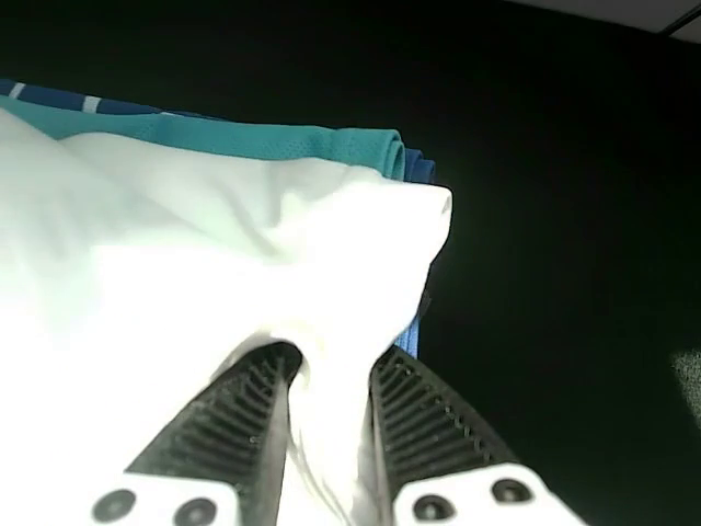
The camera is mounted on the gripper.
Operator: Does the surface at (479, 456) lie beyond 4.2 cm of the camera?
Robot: Yes
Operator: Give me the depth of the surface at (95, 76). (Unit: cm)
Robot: 21.5 cm
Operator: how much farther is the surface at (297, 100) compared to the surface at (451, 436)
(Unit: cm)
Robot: 14.9 cm
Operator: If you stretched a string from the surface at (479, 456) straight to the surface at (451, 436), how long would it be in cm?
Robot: 0.7 cm
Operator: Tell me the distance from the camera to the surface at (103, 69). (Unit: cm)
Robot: 21.7 cm
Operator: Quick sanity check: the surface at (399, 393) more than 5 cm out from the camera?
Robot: Yes
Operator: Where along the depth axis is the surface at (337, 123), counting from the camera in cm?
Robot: 24.4 cm
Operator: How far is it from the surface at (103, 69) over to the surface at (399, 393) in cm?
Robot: 20.0 cm
